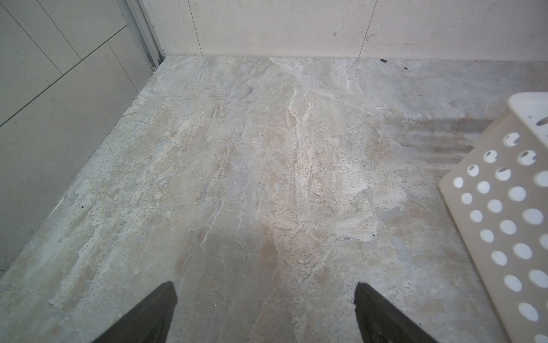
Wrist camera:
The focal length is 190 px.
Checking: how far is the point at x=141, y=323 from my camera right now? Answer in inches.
It's roughly 2.6 in from the lens.
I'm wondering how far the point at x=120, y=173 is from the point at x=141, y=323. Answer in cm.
approx 19.2 cm
